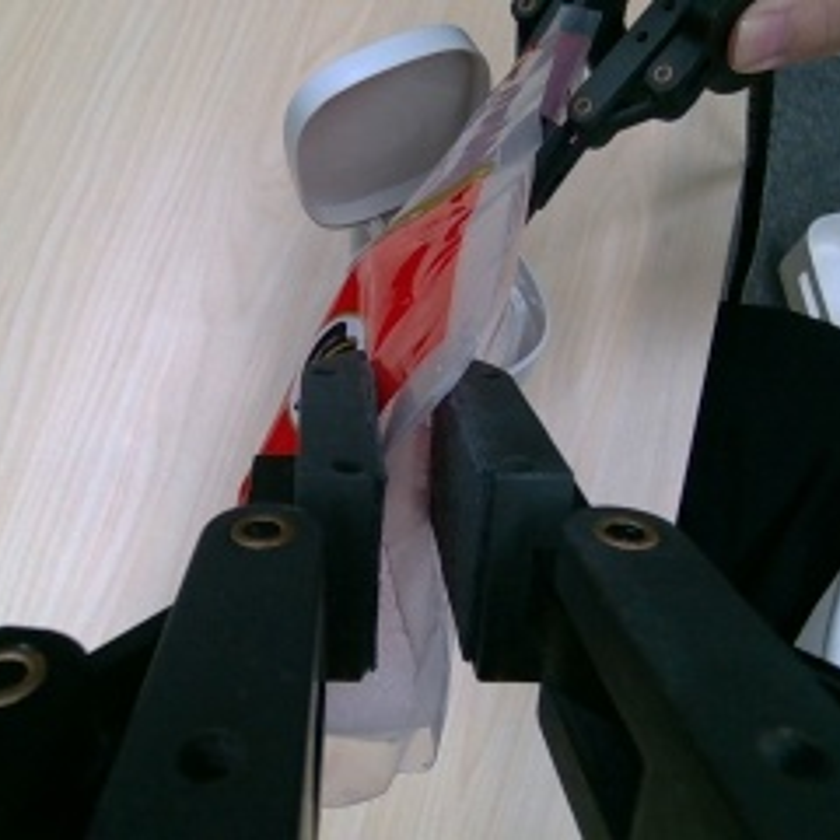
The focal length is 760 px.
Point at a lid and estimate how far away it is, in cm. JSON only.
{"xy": [383, 106], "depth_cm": 25.3}
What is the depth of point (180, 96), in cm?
45.2
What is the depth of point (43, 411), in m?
0.402
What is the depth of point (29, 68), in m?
0.463
